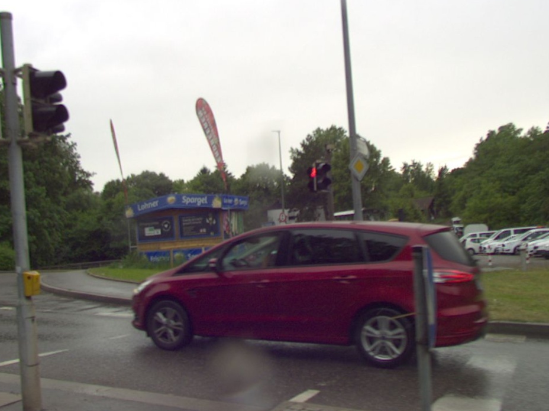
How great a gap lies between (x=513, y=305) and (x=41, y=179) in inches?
1575

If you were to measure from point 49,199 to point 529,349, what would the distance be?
42.8 m

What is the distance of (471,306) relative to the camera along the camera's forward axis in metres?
6.15

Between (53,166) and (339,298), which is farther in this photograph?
(53,166)

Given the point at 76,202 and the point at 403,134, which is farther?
the point at 76,202

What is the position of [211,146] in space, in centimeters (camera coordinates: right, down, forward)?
(-238, -212, 2212)

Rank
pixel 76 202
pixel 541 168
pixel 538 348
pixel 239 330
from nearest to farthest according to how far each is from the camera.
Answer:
1. pixel 538 348
2. pixel 239 330
3. pixel 76 202
4. pixel 541 168

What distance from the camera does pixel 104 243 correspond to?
51196mm

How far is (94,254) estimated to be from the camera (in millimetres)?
55347

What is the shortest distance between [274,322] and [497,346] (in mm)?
2396

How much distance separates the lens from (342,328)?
6.63m

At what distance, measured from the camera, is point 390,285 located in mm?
6485

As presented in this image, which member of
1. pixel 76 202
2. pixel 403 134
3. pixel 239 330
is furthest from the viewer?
pixel 76 202

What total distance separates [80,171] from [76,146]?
117 inches

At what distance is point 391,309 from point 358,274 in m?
0.53

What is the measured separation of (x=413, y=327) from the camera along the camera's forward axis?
20.9ft

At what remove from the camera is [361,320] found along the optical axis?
21.7 feet

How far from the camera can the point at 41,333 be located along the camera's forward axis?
932 centimetres

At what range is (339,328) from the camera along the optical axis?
6.64 m

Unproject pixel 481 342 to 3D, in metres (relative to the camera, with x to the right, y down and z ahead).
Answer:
(2.07, 1.36, 6.13)

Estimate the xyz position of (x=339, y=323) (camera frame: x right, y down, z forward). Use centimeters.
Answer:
(72, 130, 669)

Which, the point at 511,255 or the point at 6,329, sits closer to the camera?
the point at 511,255

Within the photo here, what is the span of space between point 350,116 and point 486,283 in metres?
6.32
